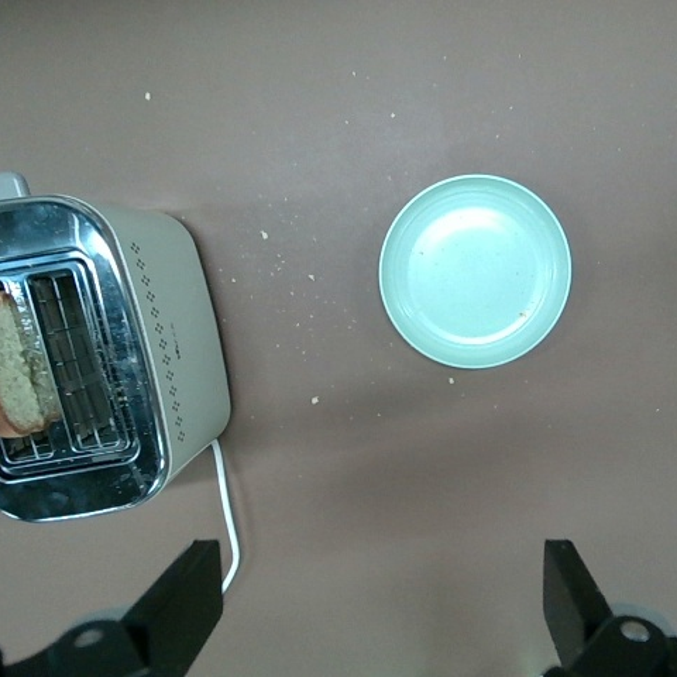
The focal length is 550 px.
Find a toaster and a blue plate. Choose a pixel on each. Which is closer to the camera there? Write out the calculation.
Toaster: at (106, 285), depth: about 40.3 cm
Blue plate: at (476, 257), depth: about 58.2 cm
Compare the depths: 40.3 < 58.2
Closer: toaster
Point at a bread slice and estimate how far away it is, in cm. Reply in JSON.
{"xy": [9, 391], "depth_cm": 38.5}
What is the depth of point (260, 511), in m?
0.626
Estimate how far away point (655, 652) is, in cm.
9.8
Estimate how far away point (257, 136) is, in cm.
56.1
